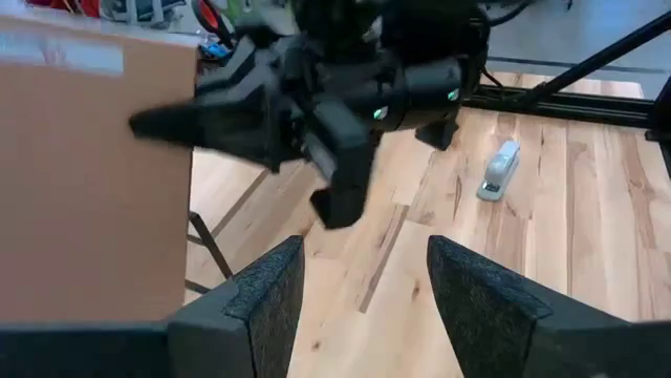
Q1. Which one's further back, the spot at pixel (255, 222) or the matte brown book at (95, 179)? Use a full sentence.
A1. Of the spot at pixel (255, 222) and the matte brown book at (95, 179), the more remote from the camera is the spot at pixel (255, 222).

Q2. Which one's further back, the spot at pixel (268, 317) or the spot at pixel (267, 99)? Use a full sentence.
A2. Of the spot at pixel (268, 317) and the spot at pixel (267, 99), the more remote from the camera is the spot at pixel (267, 99).

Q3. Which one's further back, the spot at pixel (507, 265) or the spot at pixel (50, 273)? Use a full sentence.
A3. Of the spot at pixel (507, 265) and the spot at pixel (50, 273), the more remote from the camera is the spot at pixel (507, 265).

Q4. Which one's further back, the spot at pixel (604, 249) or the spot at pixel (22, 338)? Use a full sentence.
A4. Of the spot at pixel (604, 249) and the spot at pixel (22, 338), the more remote from the camera is the spot at pixel (604, 249).

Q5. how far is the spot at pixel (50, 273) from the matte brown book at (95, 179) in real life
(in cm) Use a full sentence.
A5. The distance separating the matte brown book at (95, 179) and the spot at pixel (50, 273) is roughly 7 cm.

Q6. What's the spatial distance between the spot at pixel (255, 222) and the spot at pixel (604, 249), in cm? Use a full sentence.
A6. The Euclidean distance from the spot at pixel (255, 222) to the spot at pixel (604, 249) measures 51 cm.

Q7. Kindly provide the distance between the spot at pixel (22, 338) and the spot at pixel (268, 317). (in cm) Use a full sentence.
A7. The Euclidean distance from the spot at pixel (22, 338) to the spot at pixel (268, 317) measures 4 cm.

